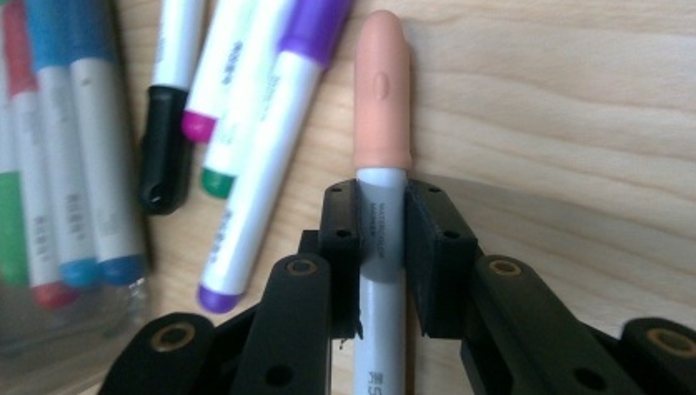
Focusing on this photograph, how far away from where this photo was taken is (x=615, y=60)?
96mm

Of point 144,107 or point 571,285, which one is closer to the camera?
point 571,285

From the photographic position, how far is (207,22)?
144 mm

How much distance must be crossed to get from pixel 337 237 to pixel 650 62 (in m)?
0.09

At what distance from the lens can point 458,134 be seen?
10.9cm

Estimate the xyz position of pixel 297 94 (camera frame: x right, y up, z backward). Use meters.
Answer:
(-0.016, 0.033, -0.114)

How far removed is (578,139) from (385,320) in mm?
71

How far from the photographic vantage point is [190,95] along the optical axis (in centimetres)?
12.9

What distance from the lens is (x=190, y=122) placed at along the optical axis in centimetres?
12.8

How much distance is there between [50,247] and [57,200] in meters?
0.02

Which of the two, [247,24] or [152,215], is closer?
[247,24]

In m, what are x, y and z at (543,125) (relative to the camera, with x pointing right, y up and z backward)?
(0.055, 0.020, -0.101)

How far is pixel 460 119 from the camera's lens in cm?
10.9

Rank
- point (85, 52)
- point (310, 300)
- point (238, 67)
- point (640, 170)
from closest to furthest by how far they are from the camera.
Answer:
point (310, 300) → point (640, 170) → point (238, 67) → point (85, 52)

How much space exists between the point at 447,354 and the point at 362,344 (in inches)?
1.25

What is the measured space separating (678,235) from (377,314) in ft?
0.25

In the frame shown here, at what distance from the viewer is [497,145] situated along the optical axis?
0.345 feet

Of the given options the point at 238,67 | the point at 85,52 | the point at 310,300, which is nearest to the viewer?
the point at 310,300

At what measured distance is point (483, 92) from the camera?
10.7 cm

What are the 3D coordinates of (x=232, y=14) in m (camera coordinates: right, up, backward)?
(-0.040, 0.064, -0.125)

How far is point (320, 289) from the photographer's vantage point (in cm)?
6.5

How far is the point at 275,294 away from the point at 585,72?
0.326 feet

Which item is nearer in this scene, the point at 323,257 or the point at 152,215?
the point at 323,257
